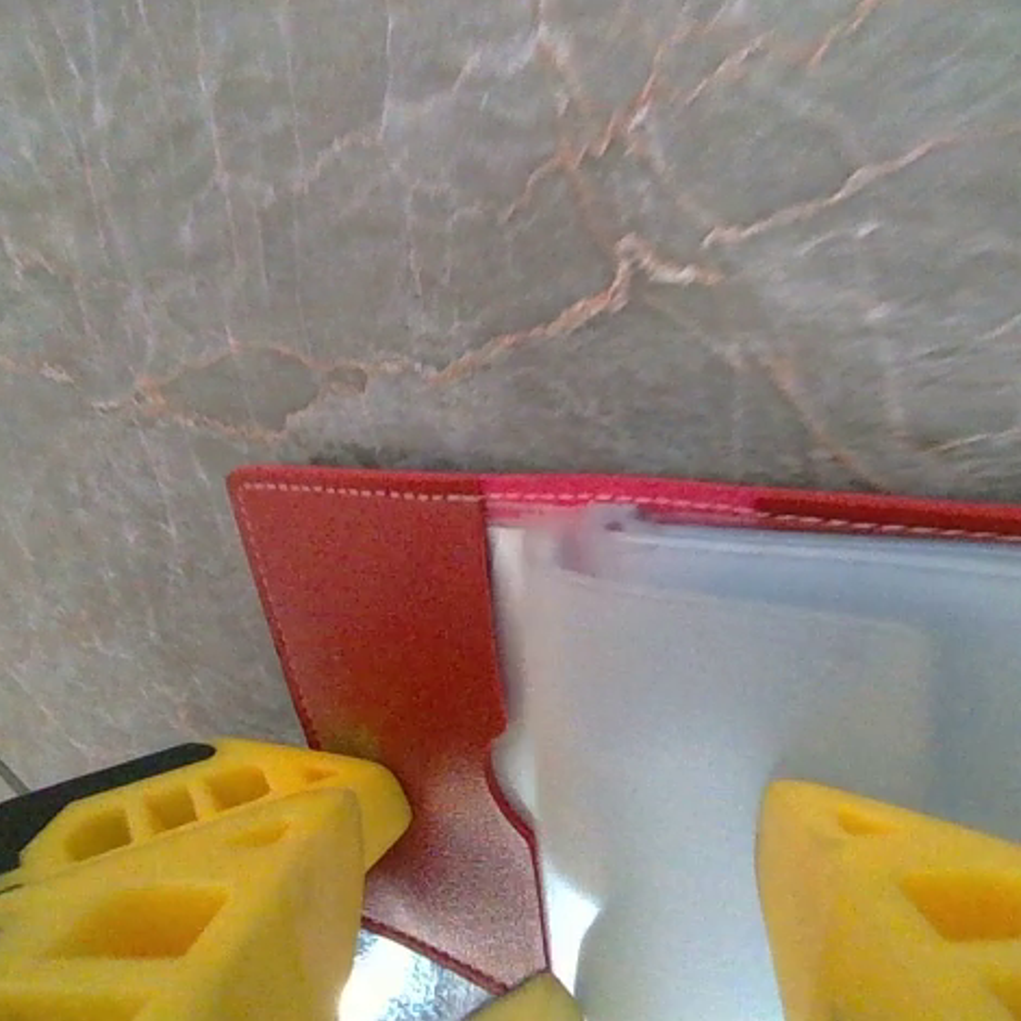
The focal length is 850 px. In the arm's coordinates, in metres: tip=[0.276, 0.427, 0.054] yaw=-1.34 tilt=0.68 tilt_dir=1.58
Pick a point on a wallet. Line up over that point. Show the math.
Wallet: pixel (583, 661)
Spot straight below the gripper: (684, 710)
Error right in the picture ~ -0.016 m
Error up in the picture ~ 0.002 m
Picture right, in the arm's axes = (cos(yaw), sin(yaw)) = (cos(-1.34), sin(-1.34)) = (0.229, -0.973)
Picture up, in the arm's axes = (-sin(yaw), cos(yaw)) = (0.973, 0.229)
Move = error right * picture right + error up * picture up = -0.016 * (0.229, -0.973) + 0.002 * (0.973, 0.229) = (-0.002, 0.016) m
Target = tip + move = (0.276, 0.427) + (-0.002, 0.016) = (0.274, 0.443) m
Distance to move = sqrt((-0.002)**2 + 0.016**2) = 0.016 m
Lined up already (within 0.02 m)? 0.016 < 0.02, so yes
